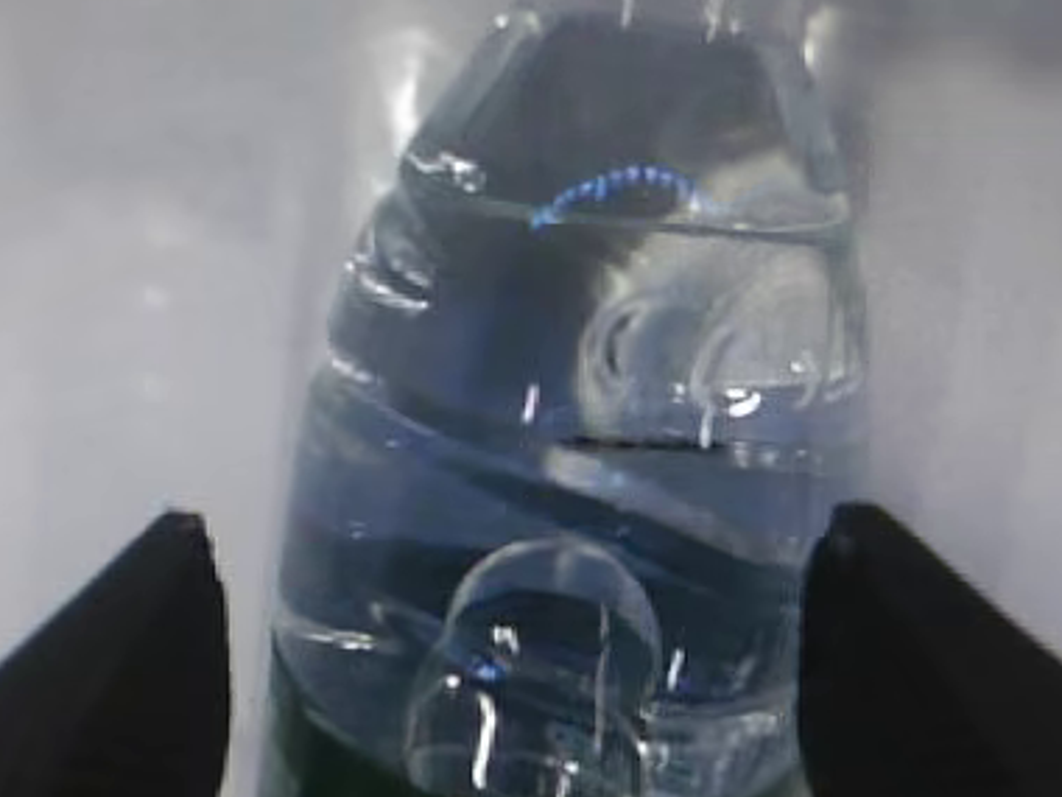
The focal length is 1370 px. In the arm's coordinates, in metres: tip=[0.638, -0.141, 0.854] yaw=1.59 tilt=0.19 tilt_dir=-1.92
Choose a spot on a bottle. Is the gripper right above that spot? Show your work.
Bottle: at (582, 398)
Going straight down, the gripper lands at: (502, 545)
Gap right in the image ≈ 0.006 m
Gap up in the image ≈ 0.012 m
Image right, in the arm's axes = (cos(yaw), sin(yaw)) = (cos(1.59), sin(1.59)) = (-0.019, 1.000)
Image up, in the arm's axes = (-sin(yaw), cos(yaw)) = (-1.000, -0.019)
Move = gap right * image right + gap up * image up = 0.006 * (-0.019, 1.000) + 0.012 * (-1.000, -0.019) = (-0.012, 0.006) m
Target = tip + move = (0.638, -0.141) + (-0.012, 0.006) = (0.626, -0.135) m
Length of the move = sqrt((-0.012)^2 + 0.006^2) = 0.013 m
Lined up (within 0.02 m)? 0.013 < 0.02, so yes
